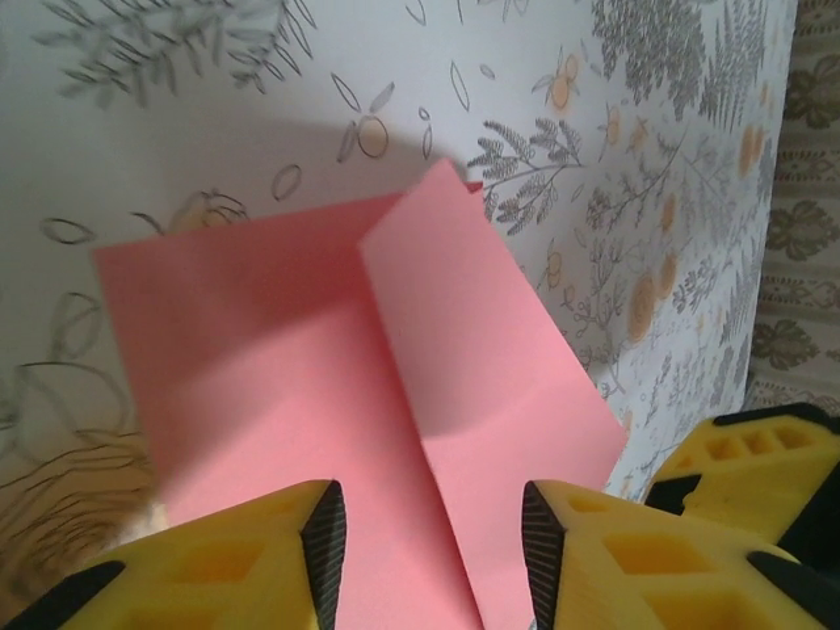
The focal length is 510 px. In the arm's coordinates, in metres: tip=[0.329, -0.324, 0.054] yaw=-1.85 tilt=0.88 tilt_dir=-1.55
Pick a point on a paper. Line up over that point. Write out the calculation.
Paper: at (260, 351)
Going straight down, the gripper lands at: (307, 442)
Gap right in the picture ≈ -0.010 m
Gap up in the picture ≈ 0.024 m
Picture right, in the arm's axes = (cos(yaw), sin(yaw)) = (cos(-1.85), sin(-1.85)) = (-0.276, -0.961)
Picture up, in the arm's axes = (-sin(yaw), cos(yaw)) = (0.961, -0.276)
Move = gap right × picture right + gap up × picture up = -0.010 × (-0.276, -0.961) + 0.024 × (0.961, -0.276) = (0.026, 0.003) m
Target = tip + move = (0.329, -0.324) + (0.026, 0.003) = (0.355, -0.321) m
Distance to move = √(0.026² + 0.003²) = 0.026 m
Lined up before moving (within 0.02 m)? 0.026 ≥ 0.02, so no
